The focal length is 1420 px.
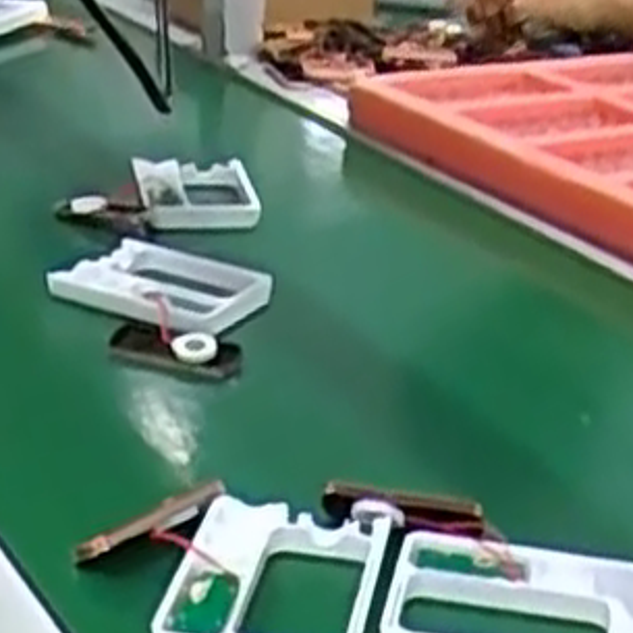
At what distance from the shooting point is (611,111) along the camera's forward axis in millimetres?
1054

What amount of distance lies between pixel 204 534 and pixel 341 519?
5.4 centimetres

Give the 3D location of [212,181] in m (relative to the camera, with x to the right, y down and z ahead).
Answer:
(-0.066, -0.086, 0.921)

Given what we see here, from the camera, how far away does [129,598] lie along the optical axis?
0.510 meters

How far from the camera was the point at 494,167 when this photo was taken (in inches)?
35.33

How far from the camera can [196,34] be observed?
1.246 m

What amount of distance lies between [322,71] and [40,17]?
0.266m

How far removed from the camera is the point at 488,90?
42.58 inches

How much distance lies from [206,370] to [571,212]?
0.930ft

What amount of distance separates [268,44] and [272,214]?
348 millimetres

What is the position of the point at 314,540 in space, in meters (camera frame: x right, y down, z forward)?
(-0.001, 0.084, 0.533)

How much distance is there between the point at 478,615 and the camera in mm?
504

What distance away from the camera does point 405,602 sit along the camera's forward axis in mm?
505

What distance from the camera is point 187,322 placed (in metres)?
0.708

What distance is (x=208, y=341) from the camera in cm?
68.0

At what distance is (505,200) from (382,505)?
0.412m

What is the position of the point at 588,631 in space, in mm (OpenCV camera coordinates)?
(96, 111, 493)
